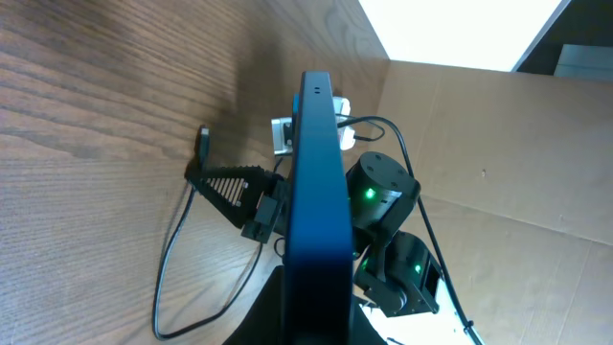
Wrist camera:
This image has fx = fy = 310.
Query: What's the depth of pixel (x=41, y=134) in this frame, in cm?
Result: 20.7 centimeters
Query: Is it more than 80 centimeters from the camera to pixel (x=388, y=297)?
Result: no
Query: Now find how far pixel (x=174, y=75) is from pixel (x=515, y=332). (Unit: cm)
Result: 107.5 centimeters
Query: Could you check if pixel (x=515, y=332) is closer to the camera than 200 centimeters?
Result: yes
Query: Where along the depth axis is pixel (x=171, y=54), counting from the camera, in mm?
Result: 282 millimeters
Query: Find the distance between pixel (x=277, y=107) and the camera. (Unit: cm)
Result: 47.3 centimeters
